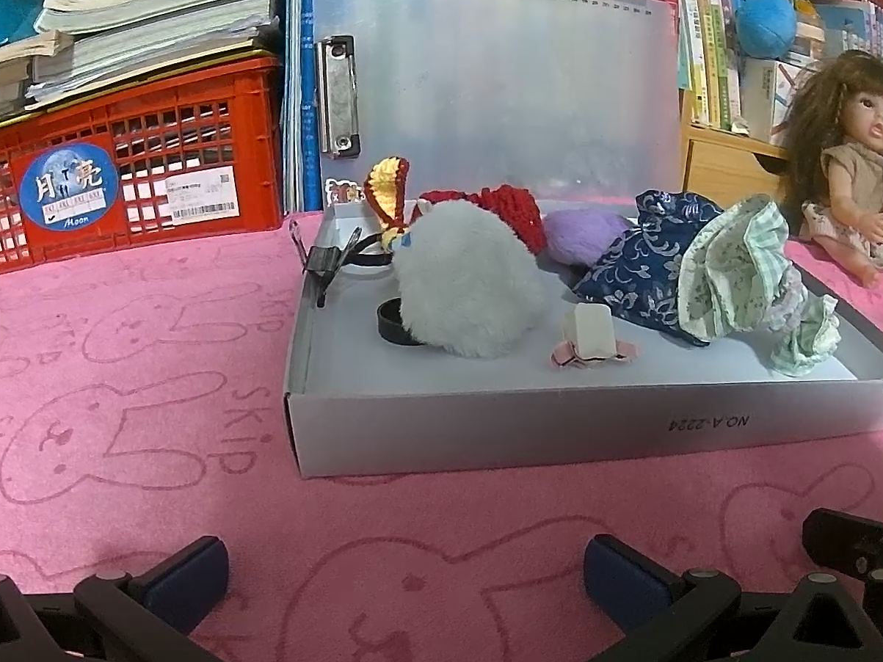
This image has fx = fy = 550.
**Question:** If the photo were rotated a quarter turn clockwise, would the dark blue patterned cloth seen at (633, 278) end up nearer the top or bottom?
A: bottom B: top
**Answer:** A

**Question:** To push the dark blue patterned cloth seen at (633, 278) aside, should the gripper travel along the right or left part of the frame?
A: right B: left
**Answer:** A

